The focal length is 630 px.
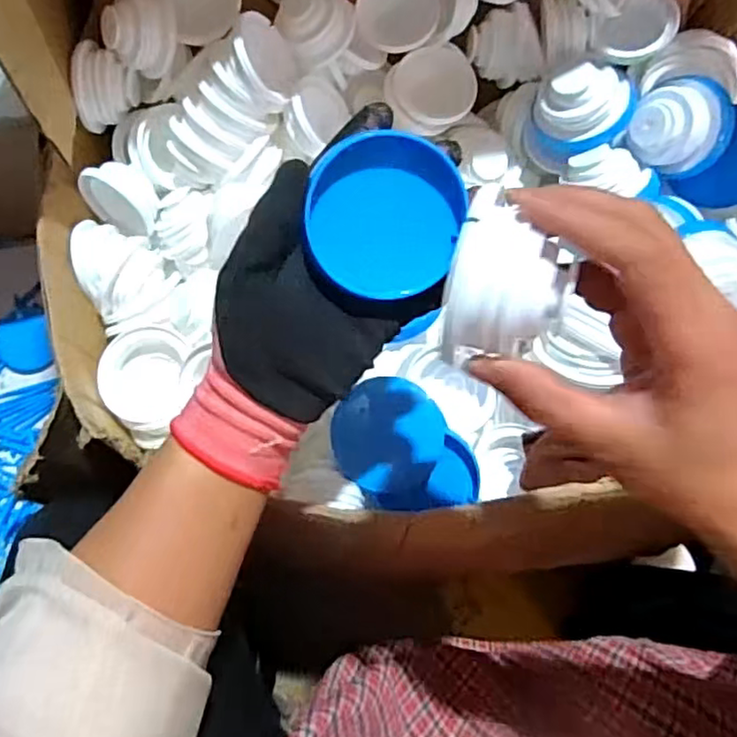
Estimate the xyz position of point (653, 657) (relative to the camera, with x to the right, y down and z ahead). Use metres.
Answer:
(0.193, 0.195, 0.481)

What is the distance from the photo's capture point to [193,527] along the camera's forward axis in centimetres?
30.2

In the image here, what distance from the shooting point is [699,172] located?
0.54m

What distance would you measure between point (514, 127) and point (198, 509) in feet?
1.47

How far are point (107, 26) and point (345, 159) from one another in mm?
307

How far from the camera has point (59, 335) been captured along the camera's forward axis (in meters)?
0.43

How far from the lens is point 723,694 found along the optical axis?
43.1 cm

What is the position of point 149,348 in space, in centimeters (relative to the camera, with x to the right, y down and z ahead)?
(-17.5, -1.7, 48.7)

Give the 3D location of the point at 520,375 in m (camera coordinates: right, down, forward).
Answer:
(0.057, 0.001, 0.250)

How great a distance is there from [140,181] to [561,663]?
0.51 m

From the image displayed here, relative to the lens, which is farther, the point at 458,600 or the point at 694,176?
the point at 458,600

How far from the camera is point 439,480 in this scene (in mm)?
498

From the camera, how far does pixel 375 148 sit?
0.954 feet

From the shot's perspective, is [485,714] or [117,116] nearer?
[117,116]

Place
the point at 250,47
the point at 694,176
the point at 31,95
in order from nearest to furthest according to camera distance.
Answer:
the point at 31,95 → the point at 250,47 → the point at 694,176

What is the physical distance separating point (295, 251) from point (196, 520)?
136 mm

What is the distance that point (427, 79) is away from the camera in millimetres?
540

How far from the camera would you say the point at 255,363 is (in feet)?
0.96

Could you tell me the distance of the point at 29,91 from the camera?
38.8 cm

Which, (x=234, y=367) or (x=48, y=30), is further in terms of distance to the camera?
(x=48, y=30)

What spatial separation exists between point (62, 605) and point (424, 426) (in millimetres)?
259

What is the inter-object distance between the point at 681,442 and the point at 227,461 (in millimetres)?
188

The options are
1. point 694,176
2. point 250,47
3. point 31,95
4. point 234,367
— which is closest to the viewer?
point 234,367
